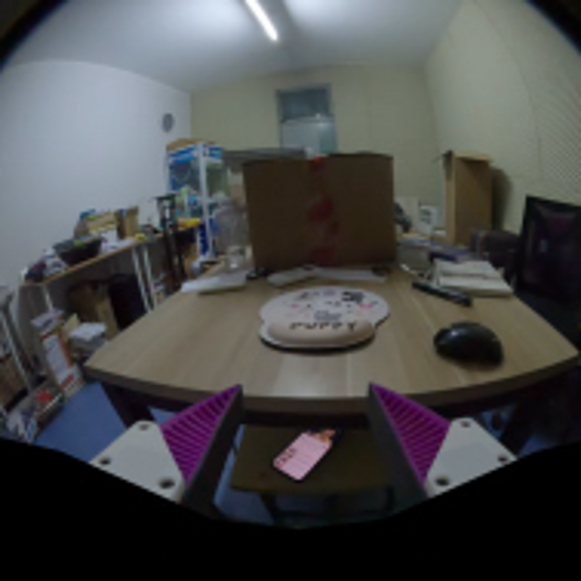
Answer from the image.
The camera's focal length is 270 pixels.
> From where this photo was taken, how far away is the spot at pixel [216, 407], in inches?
I'd estimate 4.8 inches.
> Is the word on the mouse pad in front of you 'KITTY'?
No, the word on the mouse pad is 'PUPPY'.
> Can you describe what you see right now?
I see a cluttered room with a wooden desk holding a mouse pad, a black mouse, papers and a large cardboard box, with a phone lying on a lower surface in front of it.
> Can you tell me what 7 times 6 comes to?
It's 42.
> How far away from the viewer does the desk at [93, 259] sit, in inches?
It's roughly 66.4 inches from the lens.
